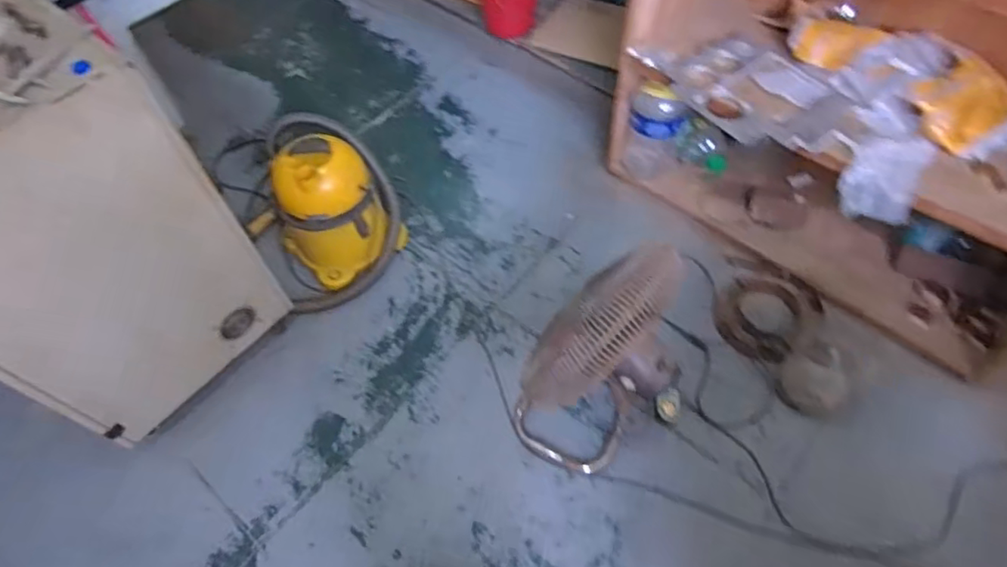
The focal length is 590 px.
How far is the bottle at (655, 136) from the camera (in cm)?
187.2
